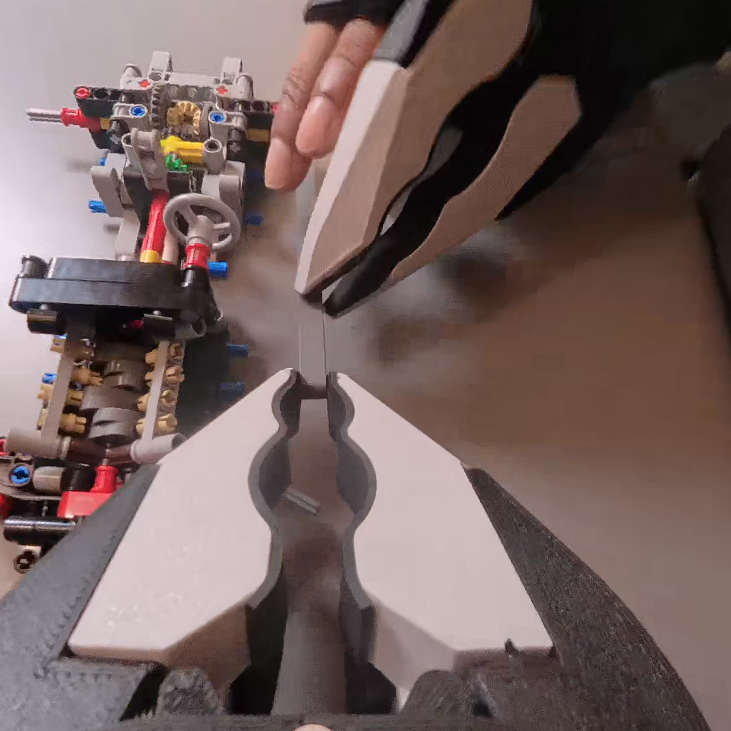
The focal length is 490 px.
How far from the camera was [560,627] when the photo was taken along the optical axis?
6.6 centimetres

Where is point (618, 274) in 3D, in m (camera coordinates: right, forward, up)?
(0.106, 0.231, 0.036)

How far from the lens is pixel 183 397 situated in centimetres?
17.4

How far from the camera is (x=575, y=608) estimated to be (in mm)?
69

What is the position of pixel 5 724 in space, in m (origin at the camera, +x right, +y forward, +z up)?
(-0.041, 0.047, -0.041)

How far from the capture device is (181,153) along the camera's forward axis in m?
0.20

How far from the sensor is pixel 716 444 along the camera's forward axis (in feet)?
0.65

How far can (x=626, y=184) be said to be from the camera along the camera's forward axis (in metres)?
0.26

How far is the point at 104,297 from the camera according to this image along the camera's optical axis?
135mm

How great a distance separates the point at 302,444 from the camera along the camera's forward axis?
0.18 m

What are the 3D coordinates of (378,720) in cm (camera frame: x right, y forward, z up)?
(0.1, 4.9, -3.9)

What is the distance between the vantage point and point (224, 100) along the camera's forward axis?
216mm
